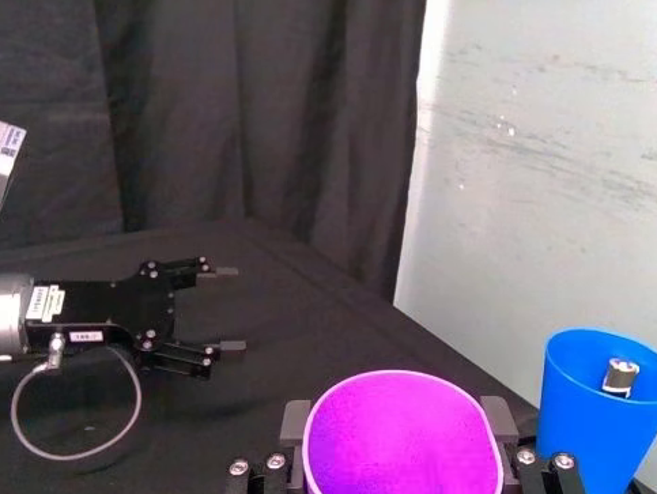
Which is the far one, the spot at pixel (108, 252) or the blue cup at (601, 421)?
The spot at pixel (108, 252)
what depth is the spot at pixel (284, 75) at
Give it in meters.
About 0.850 m
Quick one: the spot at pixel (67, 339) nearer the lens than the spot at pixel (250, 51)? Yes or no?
Yes
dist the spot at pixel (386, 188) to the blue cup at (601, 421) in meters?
About 0.760 m
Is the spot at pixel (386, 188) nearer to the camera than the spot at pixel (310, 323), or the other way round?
The spot at pixel (310, 323)
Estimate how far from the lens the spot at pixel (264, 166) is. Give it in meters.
About 0.908 m
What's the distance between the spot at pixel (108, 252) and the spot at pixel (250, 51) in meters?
About 0.363 m
